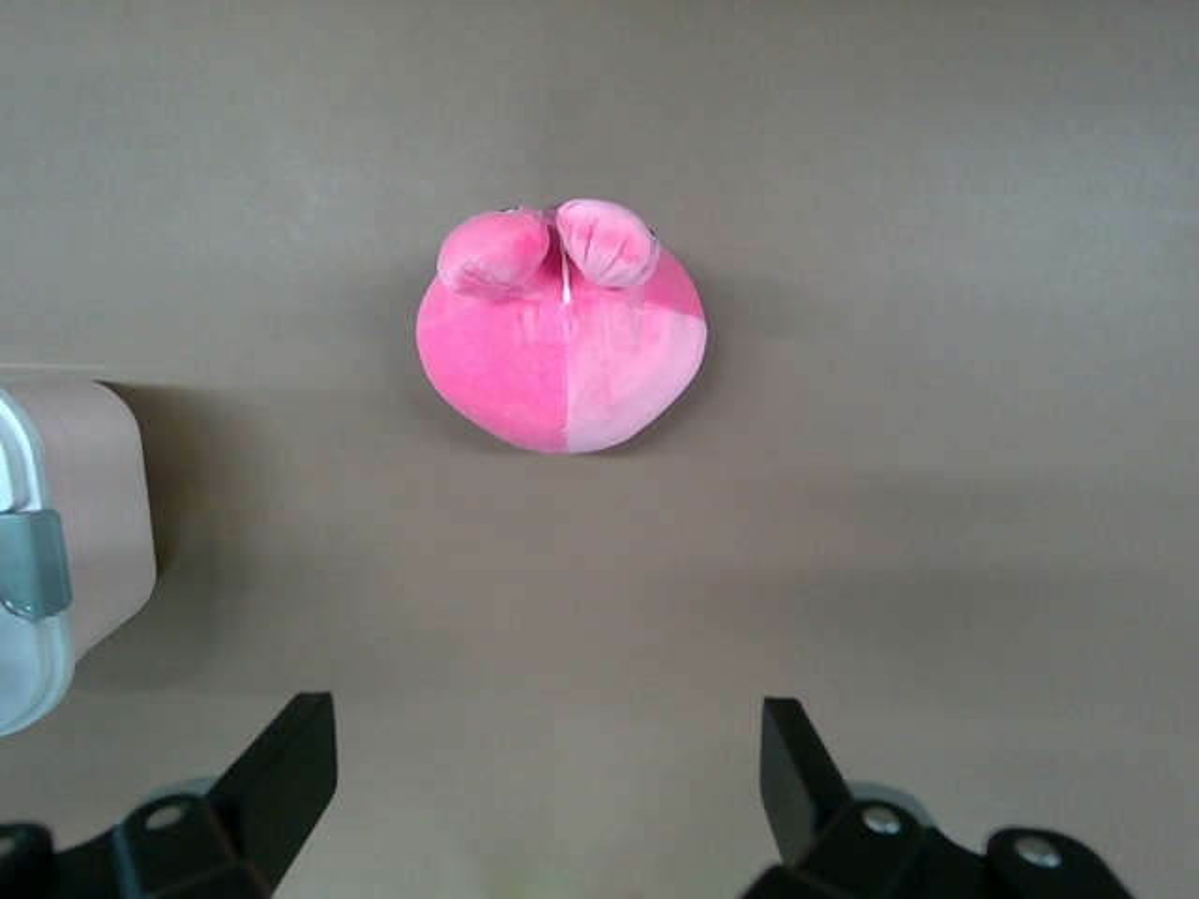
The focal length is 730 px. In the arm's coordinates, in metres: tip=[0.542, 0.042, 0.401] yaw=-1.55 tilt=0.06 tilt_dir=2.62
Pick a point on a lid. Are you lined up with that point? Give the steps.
Lid: pixel (34, 579)
Where the gripper would land: (600, 444)
Gap right in the picture ≈ -0.331 m
Gap up in the picture ≈ -0.055 m
Picture right, in the arm's axes = (cos(yaw), sin(yaw)) = (cos(-1.55), sin(-1.55)) = (0.021, -1.000)
Picture up, in the arm's axes = (-sin(yaw), cos(yaw)) = (1.000, 0.021)
Move = gap right * picture right + gap up * picture up = -0.331 * (0.021, -1.000) + (-0.055) * (1.000, 0.021) = (-0.062, 0.330) m
New position = tip + move = (0.542, 0.042) + (-0.062, 0.330) = (0.480, 0.372) m
Length of the move = sqrt((-0.062)^2 + 0.330^2) = 0.336 m
Lined up (within 0.02 m)? 0.336 >= 0.02, so no
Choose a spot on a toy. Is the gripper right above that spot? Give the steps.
Toy: pixel (564, 328)
Where the gripper would land: (600, 444)
Gap right in the picture ≈ -0.015 m
Gap up in the picture ≈ 0.087 m
Picture right, in the arm's axes = (cos(yaw), sin(yaw)) = (cos(-1.55), sin(-1.55)) = (0.021, -1.000)
Picture up, in the arm's axes = (-sin(yaw), cos(yaw)) = (1.000, 0.021)
Move = gap right * picture right + gap up * picture up = -0.015 * (0.021, -1.000) + 0.087 * (1.000, 0.021) = (0.087, 0.017) m
New position = tip + move = (0.542, 0.042) + (0.087, 0.017) = (0.629, 0.059) m
Length of the move = sqrt(0.087^2 + 0.017^2) = 0.089 m
Lined up (within 0.02 m)? 0.089 >= 0.02, so no
